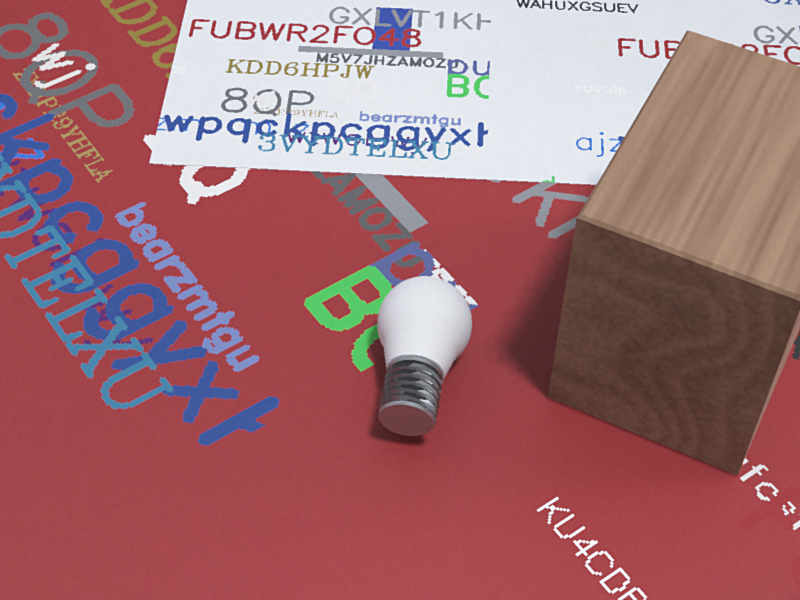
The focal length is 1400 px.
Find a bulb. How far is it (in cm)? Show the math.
Pixel: (419, 350)
Edge pixels: (424, 276), (424, 433)
Span in the image = 433 - 276 = 157 px
True span ≈ 3.8 cm
Distance from the camera = focal length * true span / span in the image = 1400 * 3.8 / 157 = 33.9 cm
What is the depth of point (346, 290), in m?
0.364
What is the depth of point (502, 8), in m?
0.435
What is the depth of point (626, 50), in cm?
42.3
